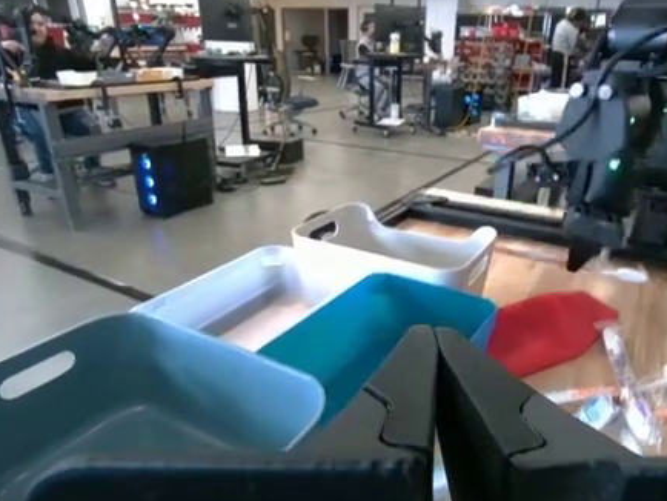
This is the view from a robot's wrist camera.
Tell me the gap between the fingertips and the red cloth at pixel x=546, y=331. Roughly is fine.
42 cm

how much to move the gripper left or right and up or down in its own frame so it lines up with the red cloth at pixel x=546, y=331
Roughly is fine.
15 cm right / 17 cm down

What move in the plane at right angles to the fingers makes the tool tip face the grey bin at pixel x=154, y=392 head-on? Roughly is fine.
19 cm left / 16 cm down

